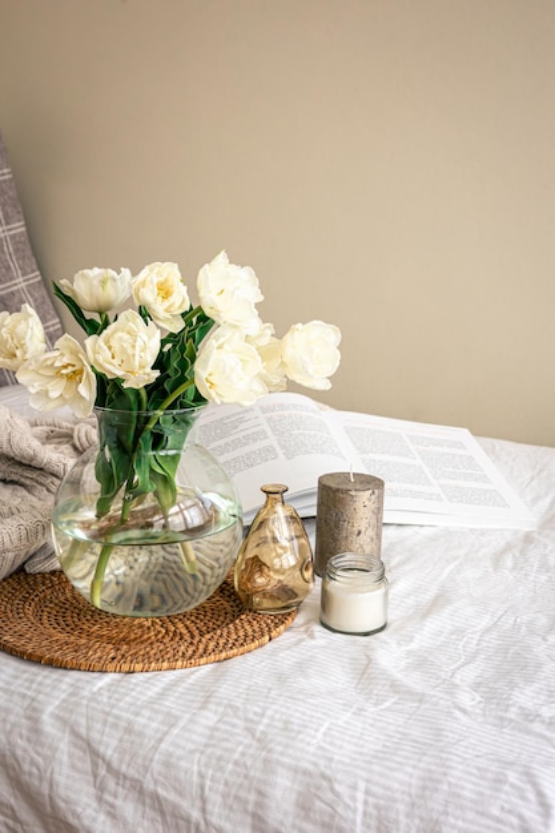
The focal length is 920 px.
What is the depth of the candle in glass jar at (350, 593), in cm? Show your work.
Endpoints: (353, 553), (353, 635)
Actual size ≈ 8.1 cm
Size in the image = 635 - 553 = 82 px
Distance from the camera = focal length * actual size / size in the image = 920 * 8.1 / 82 = 90.9 cm
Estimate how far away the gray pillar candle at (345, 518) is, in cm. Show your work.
Endpoints: (327, 474), (322, 577)
Actual size ≈ 11.5 cm
Size in the image = sqrt((327 - 322)^2 + (577 - 474)^2) = 103 px
Distance from the camera = focal length * actual size / size in the image = 920 * 11.5 / 103 = 102.7 cm
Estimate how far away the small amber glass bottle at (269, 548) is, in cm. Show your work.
Endpoints: (274, 483), (273, 613)
Actual size ≈ 13.3 cm
Size in the image = sqrt((274 - 273)^2 + (613 - 483)^2) = 130 px
Distance from the camera = focal length * actual size / size in the image = 920 * 13.3 / 130 = 94.1 cm
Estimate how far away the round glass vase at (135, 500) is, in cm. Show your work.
Endpoints: (146, 413), (146, 617)
Actual size ≈ 19.2 cm
Size in the image = 617 - 413 = 204 px
Distance from the camera = focal length * actual size / size in the image = 920 * 19.2 / 204 = 86.6 cm
